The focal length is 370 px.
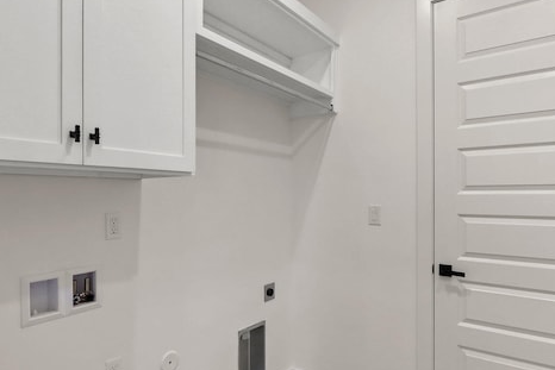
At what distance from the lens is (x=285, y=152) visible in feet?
8.50

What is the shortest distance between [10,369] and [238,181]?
52.9 inches

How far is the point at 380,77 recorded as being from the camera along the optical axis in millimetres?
2258

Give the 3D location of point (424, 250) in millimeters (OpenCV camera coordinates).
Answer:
(824, 368, 2061)

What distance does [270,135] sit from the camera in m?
2.46

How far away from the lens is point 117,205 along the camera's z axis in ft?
5.28

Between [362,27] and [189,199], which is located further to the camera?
[362,27]

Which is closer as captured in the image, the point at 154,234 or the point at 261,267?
the point at 154,234

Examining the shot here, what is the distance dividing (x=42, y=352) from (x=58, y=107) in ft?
2.98

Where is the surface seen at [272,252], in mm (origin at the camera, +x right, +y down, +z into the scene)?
(-34, 452, 2459)

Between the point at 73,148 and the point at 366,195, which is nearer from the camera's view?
the point at 73,148

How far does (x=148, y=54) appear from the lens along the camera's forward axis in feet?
4.28

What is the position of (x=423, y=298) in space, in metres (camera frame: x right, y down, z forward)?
(0.82, 0.64, 2.06)

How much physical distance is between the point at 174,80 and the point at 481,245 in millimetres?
1662

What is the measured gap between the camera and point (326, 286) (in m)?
2.45

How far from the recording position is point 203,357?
6.44ft

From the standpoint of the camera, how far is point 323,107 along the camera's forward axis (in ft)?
7.85

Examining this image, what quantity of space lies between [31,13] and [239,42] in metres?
1.27

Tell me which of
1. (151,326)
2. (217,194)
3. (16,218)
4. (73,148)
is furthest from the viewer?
(217,194)

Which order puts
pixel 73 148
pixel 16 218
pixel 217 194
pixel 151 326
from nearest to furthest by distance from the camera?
pixel 73 148 → pixel 16 218 → pixel 151 326 → pixel 217 194

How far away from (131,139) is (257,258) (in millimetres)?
1308

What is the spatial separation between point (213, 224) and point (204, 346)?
655 mm

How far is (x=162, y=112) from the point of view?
1.35 meters
